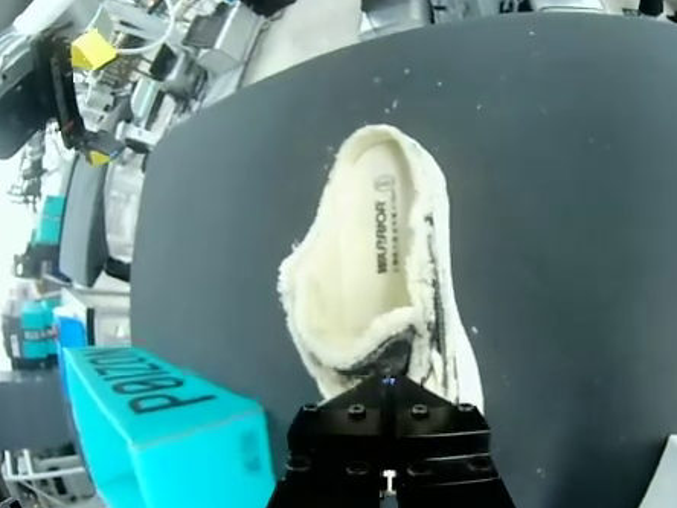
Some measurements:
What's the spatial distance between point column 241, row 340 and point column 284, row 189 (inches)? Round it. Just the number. 7
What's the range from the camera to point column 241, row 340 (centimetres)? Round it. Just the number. 33
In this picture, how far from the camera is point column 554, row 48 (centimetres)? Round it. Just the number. 19
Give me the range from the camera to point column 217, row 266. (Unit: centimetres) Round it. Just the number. 37
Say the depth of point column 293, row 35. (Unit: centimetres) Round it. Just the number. 154
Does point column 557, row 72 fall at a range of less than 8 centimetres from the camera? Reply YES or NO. NO
